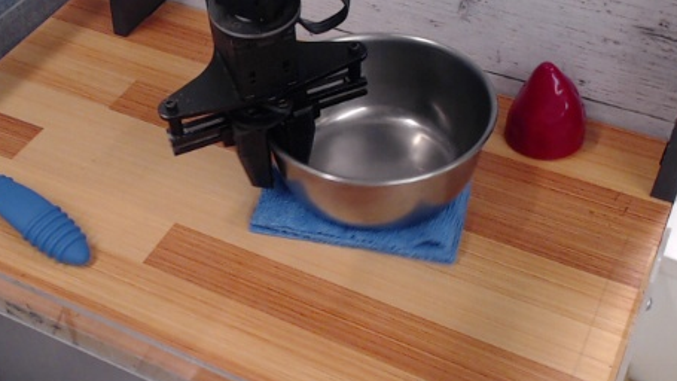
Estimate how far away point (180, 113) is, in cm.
41.3
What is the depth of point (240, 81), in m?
0.408
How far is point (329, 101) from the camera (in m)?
0.448
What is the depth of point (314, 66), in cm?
42.8
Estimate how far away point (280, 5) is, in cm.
37.9
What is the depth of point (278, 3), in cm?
37.7
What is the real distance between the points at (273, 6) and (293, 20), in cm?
1.4
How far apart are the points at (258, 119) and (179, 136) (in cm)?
3.9
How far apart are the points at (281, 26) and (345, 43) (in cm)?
6.4
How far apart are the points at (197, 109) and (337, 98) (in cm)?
7.5
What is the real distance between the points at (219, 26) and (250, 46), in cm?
1.7
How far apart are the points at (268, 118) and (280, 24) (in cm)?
7.0
